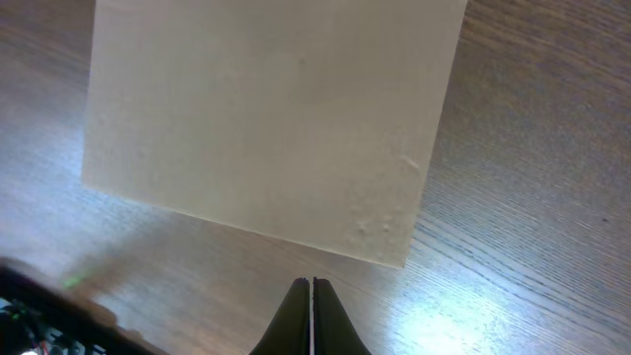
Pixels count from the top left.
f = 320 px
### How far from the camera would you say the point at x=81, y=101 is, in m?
0.331 metres

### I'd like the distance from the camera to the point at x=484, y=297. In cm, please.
28.6 centimetres

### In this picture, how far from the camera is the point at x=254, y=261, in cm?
33.6 centimetres

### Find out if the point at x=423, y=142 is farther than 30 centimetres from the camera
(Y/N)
N

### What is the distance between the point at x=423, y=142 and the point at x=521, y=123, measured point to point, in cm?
13.9 centimetres

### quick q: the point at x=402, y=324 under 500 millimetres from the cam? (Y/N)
Y

